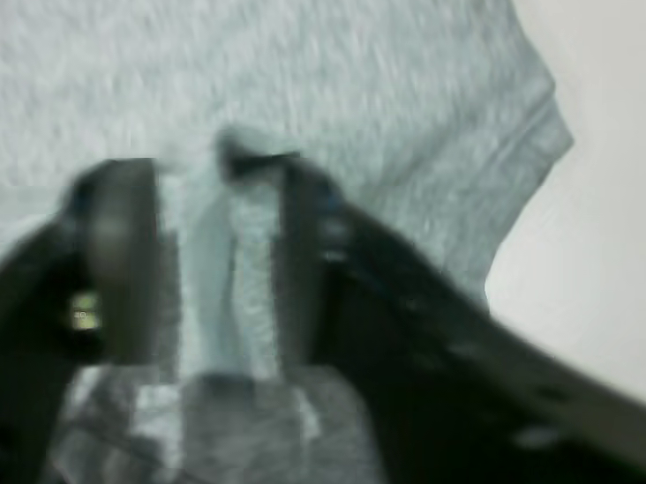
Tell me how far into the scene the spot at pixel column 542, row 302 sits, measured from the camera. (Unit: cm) It's 19.4 cm away.
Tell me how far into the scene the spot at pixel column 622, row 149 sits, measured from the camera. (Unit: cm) It's 21.1 cm away.
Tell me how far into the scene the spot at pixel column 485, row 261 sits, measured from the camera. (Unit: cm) It's 18.0 cm away.
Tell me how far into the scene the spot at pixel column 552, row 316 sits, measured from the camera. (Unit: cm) It's 19.4 cm away.
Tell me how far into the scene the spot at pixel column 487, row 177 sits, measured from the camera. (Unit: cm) It's 18.1 cm away.
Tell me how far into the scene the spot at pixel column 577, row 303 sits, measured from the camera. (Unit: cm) It's 19.7 cm away.
